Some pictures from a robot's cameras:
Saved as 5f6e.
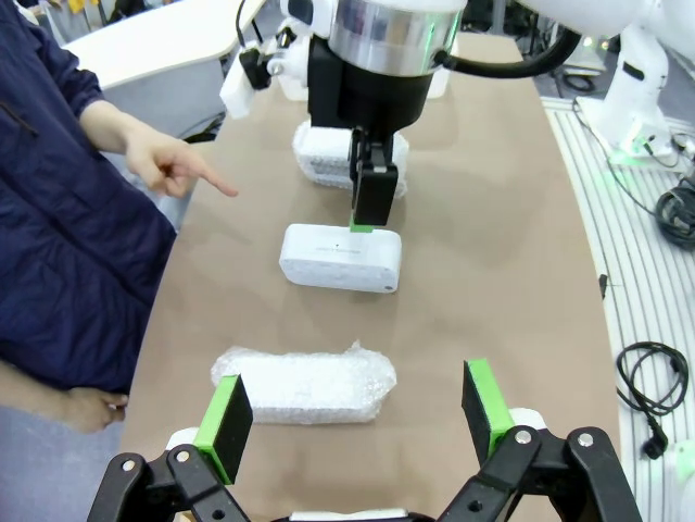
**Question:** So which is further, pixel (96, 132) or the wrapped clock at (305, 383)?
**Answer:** pixel (96, 132)

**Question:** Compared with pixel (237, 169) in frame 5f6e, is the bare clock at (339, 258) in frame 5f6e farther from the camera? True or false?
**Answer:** false

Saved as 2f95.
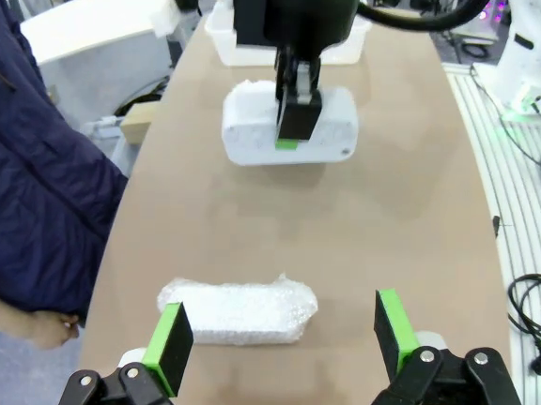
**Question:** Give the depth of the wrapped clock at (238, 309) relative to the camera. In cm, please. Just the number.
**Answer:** 34.9

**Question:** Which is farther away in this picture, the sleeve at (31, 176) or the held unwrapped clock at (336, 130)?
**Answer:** sleeve

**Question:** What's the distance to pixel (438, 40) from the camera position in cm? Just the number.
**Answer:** 215.8

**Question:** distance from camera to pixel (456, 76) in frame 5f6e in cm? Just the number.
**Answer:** 69.0

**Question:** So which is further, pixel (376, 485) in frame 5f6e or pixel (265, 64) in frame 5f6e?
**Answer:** pixel (376, 485) in frame 5f6e

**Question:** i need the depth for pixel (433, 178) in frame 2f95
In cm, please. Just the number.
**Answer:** 49.6

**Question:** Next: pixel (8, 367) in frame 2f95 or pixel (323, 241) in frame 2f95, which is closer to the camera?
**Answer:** pixel (323, 241) in frame 2f95

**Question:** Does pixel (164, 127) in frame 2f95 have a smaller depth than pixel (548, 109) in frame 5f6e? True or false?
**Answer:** true

